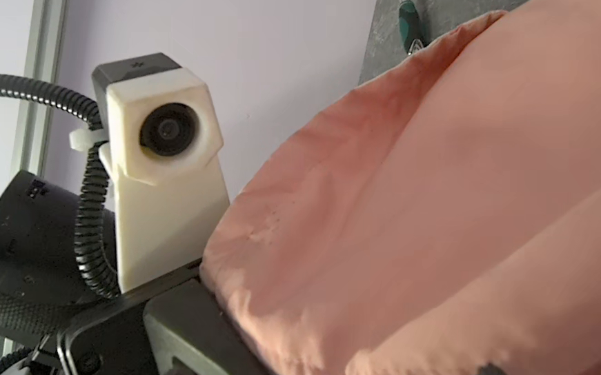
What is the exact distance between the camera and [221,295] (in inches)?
6.34

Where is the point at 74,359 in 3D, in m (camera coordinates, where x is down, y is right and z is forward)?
(0.051, -0.073, 0.165)

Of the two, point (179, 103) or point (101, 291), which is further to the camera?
point (101, 291)

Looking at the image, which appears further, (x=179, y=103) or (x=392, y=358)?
(x=179, y=103)

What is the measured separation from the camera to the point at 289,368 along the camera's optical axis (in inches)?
5.11

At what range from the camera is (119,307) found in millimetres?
174

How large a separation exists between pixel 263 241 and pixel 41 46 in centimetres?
50.7

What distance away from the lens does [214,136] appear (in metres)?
0.17

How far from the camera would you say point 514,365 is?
0.11 metres

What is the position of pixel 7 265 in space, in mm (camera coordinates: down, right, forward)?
(30, -127, 218)

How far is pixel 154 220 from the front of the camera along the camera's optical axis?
0.18 metres

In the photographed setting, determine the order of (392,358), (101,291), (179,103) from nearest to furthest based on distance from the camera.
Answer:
1. (392,358)
2. (179,103)
3. (101,291)

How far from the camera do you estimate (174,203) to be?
0.589 feet

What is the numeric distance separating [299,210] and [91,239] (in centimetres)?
8.4

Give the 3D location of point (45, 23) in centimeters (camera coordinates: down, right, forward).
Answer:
(-18.2, -29.4, 54.2)

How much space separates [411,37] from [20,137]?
0.47 meters

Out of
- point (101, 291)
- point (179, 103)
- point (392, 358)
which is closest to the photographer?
point (392, 358)

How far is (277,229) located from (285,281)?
0.074 feet

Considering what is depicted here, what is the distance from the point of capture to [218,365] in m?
0.14

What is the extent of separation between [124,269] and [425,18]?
366 millimetres

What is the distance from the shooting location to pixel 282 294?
14.9cm

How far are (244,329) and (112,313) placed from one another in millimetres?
53
